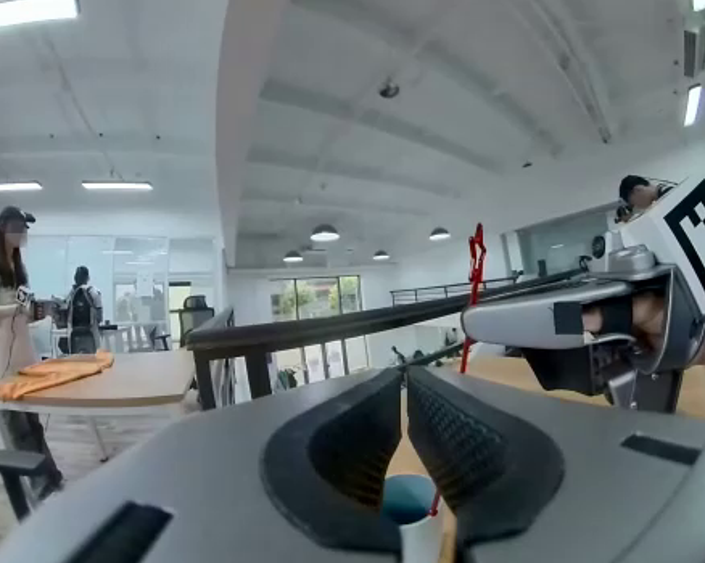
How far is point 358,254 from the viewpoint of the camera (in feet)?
25.44

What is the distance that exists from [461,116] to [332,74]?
2.18 m

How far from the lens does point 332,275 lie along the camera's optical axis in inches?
306.03

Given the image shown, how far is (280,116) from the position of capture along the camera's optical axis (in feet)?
10.42

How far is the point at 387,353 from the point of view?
29.876 ft

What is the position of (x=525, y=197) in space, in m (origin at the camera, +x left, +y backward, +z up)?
(-4.103, -4.647, 1.976)

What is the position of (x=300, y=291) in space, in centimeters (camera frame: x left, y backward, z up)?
(161.5, -768.7, -33.4)

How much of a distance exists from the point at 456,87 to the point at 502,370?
3445 mm

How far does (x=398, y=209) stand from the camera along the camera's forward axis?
278.65 inches

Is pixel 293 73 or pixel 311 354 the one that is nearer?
pixel 293 73

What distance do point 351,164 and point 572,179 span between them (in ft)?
16.24

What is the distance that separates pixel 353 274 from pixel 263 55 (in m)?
6.96

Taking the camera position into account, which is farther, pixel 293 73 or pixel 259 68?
pixel 293 73

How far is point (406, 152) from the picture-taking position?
4230mm

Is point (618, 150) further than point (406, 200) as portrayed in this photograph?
No

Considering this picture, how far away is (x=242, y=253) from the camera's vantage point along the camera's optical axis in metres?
7.10

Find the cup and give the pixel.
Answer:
(412, 520)

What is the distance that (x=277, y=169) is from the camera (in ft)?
14.82
